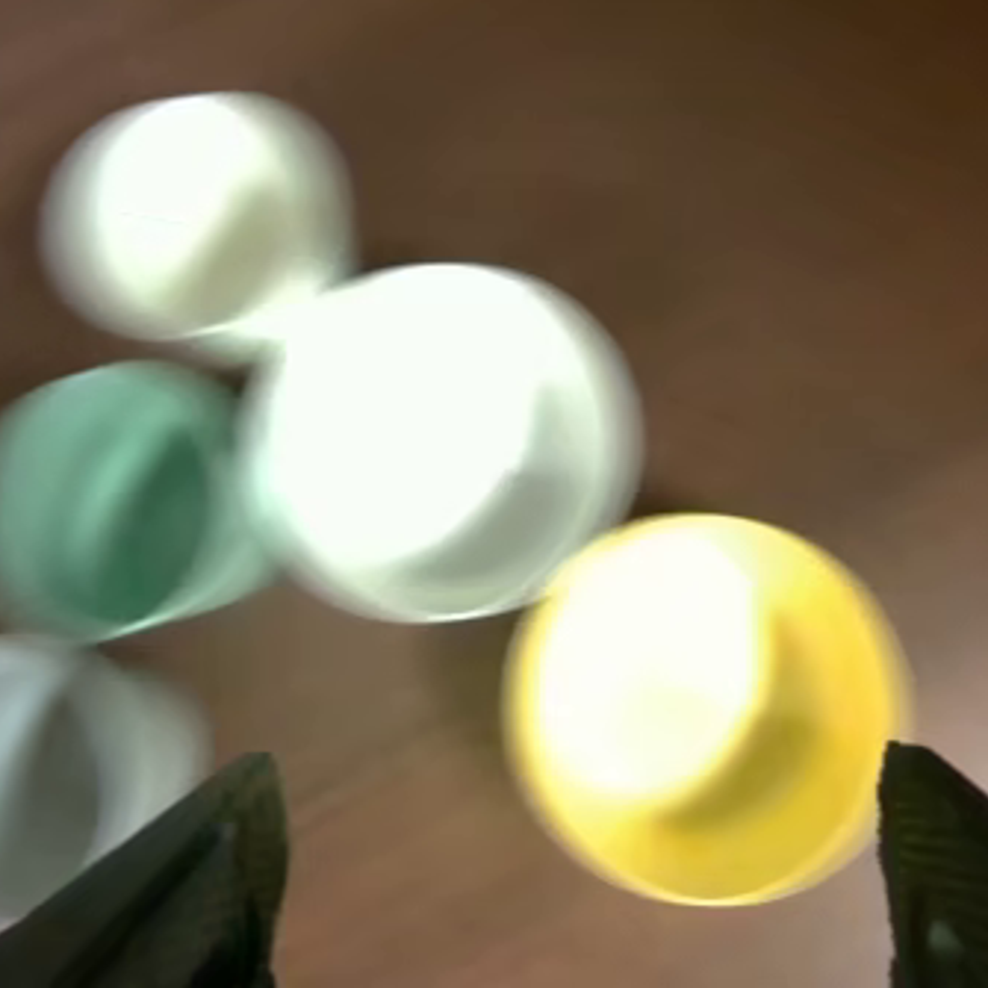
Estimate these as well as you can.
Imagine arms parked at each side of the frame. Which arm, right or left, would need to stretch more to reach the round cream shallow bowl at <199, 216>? right
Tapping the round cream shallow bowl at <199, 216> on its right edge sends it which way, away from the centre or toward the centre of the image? away from the centre
